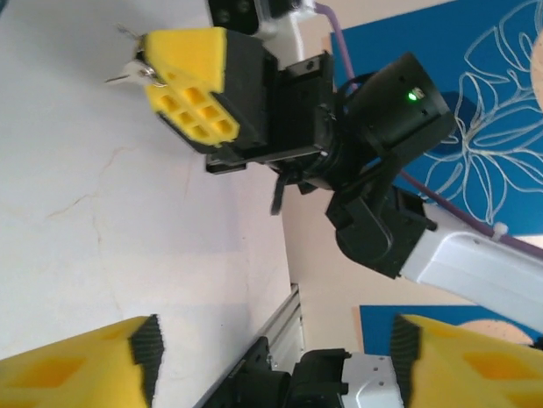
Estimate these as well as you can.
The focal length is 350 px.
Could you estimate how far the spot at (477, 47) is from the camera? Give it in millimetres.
About 590 mm from the camera.

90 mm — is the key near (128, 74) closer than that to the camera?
No

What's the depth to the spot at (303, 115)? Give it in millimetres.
Its depth is about 195 mm.

